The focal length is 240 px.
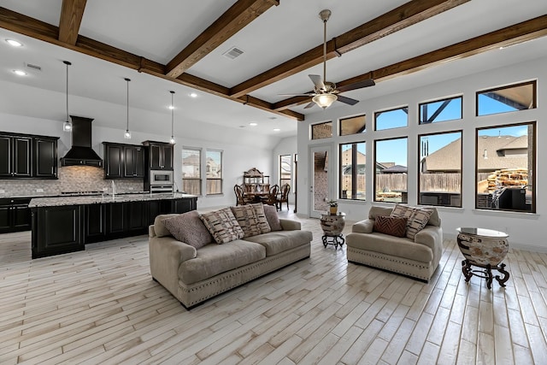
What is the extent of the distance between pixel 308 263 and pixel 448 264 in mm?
2138

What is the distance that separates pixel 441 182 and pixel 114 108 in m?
8.61

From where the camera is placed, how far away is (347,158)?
716 cm

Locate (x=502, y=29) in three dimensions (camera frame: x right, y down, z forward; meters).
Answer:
(3.30, -2.21, 3.47)

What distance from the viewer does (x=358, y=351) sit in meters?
1.86

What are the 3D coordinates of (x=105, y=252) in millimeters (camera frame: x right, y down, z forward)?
(-3002, 1253, 4301)

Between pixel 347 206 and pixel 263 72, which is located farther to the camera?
pixel 347 206

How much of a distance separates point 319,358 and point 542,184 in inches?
209

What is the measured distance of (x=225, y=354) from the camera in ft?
6.03

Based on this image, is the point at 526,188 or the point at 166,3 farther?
the point at 526,188

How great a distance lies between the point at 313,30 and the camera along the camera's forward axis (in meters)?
3.48

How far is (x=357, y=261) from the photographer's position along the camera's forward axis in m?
3.64

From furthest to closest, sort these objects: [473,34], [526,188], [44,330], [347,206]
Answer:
1. [347,206]
2. [526,188]
3. [473,34]
4. [44,330]

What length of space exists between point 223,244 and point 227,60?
3281mm

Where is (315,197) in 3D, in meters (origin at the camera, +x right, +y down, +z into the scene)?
(1.39, 0.51, 7.90)

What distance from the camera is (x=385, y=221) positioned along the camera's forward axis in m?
3.71

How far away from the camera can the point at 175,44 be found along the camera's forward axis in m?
3.84

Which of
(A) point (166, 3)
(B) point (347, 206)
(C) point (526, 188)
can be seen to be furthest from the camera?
(B) point (347, 206)

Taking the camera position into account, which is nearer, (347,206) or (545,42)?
(545,42)

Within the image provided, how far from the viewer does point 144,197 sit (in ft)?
17.7

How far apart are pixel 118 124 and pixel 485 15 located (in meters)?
8.59

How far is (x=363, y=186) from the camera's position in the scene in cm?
679

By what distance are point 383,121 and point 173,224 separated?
5.79 meters
